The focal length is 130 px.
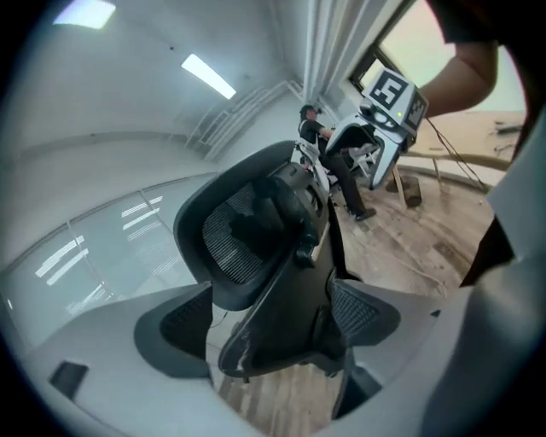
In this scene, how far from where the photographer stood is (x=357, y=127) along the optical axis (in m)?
0.184

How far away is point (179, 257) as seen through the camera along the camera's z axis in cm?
134.5

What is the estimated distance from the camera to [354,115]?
0.187 meters

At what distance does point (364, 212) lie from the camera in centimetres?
147.5
